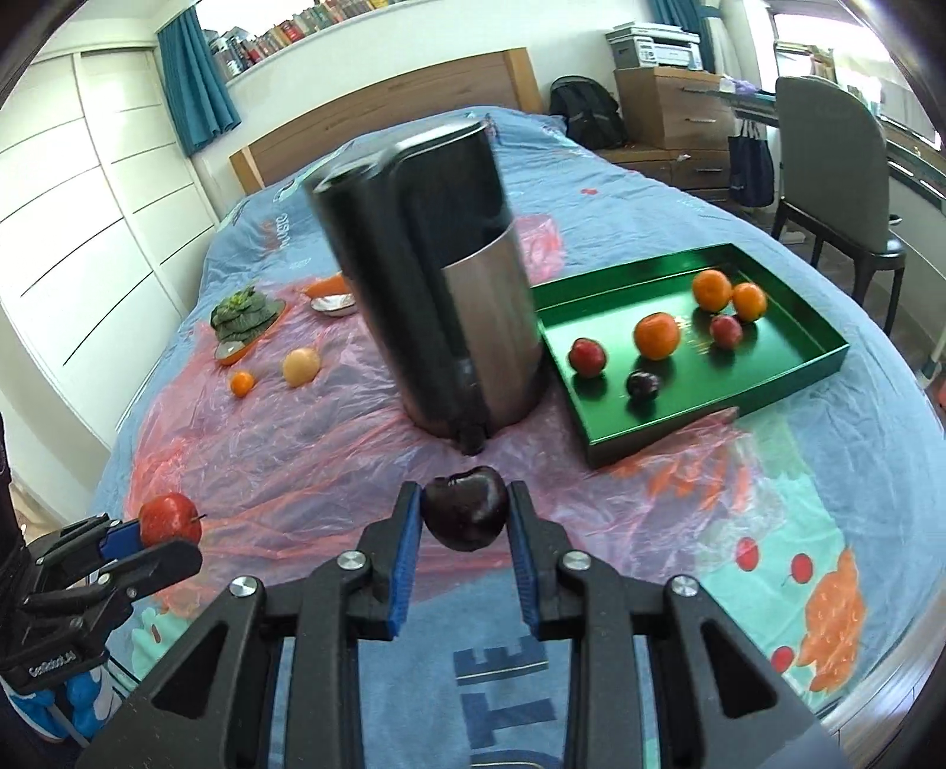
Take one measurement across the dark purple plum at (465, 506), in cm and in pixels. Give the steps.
Real size: about 2.6 cm
Edge pixels: (456, 473), (477, 550)
Size in the image = sqrt((477 - 456)^2 + (550 - 473)^2) = 80 px
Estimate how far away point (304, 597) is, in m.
0.06
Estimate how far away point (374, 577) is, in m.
0.07
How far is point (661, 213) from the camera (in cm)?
50.7
